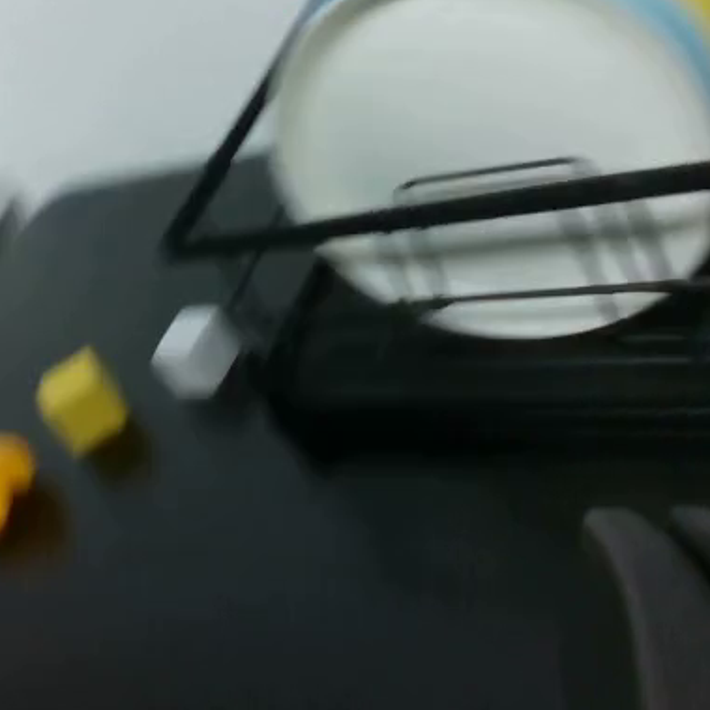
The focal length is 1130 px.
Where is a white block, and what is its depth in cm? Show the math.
Location: (197, 353)
Edges: (172, 392), (220, 312)
Size in the image = √((220 − 172)² + (392 − 312)²) = 93 px
Real size ≈ 5.3 cm
Depth = focal length × real size / size in the image = 1130 × 5.3 / 93 = 64.4 cm
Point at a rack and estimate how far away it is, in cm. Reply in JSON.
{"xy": [351, 371], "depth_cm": 56.6}
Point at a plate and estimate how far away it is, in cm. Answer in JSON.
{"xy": [439, 68], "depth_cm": 47.4}
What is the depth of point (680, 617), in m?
0.09
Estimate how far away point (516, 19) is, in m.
0.45
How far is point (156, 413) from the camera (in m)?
0.63
